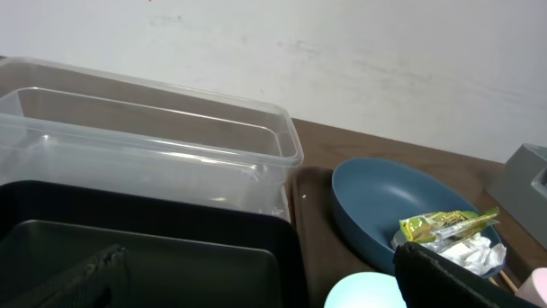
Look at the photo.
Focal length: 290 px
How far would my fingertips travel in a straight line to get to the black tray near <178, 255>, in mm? 206
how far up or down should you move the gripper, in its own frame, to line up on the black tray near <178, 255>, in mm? down by 134
